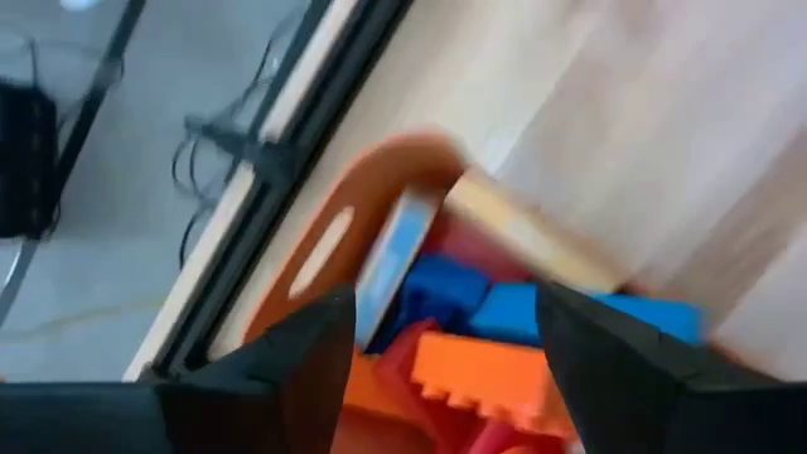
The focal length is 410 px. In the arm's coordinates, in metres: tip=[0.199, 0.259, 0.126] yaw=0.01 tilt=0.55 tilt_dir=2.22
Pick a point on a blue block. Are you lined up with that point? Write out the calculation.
Blue block: at (502, 322)
Spot straight below the gripper: (484, 288)
Gap right in the image ≈ 0.007 m
Gap up in the image ≈ -0.013 m
Image right, in the arm's axes = (cos(yaw), sin(yaw)) = (cos(0.01), sin(0.01)) = (1.000, 0.010)
Image up, in the arm's axes = (-sin(yaw), cos(yaw)) = (-0.010, 1.000)
Move = gap right × image right + gap up × image up = 0.007 × (1.000, 0.010) + (-0.013) × (-0.010, 1.000) = (0.007, -0.013) m
Goal = tip + move = (0.199, 0.259) + (0.007, -0.013) = (0.206, 0.246) m
Distance to move = √(0.007² + (-0.013)²) = 0.015 m
Lined up (within 0.02 m)? 0.015 < 0.02, so yes
